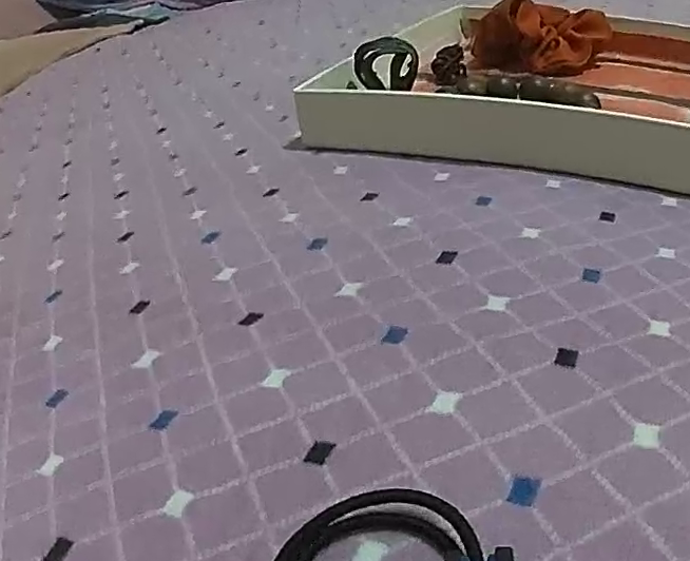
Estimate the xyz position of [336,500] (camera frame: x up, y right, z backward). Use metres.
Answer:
(-0.051, -0.003, -0.148)

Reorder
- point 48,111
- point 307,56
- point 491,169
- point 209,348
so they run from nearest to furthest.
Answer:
point 209,348 → point 491,169 → point 307,56 → point 48,111

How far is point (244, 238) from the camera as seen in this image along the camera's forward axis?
0.279 metres

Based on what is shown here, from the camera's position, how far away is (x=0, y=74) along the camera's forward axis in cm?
94.1

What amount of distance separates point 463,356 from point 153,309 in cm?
12.3

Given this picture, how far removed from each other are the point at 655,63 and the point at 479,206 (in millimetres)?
279

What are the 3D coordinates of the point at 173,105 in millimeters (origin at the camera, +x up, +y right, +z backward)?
(149, -146, -524)

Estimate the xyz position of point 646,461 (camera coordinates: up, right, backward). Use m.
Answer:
(-0.042, 0.072, -0.140)

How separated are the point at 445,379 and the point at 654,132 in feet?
0.530

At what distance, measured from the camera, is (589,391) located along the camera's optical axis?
164 millimetres

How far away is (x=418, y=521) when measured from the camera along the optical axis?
0.137m

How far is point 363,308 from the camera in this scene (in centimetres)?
21.9

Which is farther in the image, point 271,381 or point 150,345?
point 150,345

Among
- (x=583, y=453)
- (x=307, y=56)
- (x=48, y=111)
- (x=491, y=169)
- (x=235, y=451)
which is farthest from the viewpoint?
(x=48, y=111)

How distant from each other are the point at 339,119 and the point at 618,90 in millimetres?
187

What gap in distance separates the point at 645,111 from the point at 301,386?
28.5 centimetres

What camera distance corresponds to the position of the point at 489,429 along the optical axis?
6.26 inches

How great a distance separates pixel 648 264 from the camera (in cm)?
21.8

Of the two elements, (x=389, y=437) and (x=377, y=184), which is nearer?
(x=389, y=437)

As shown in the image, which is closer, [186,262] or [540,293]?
[540,293]

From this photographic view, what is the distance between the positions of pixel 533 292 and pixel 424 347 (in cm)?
4.6

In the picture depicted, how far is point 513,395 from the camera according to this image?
0.553 ft

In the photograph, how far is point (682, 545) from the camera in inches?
4.64
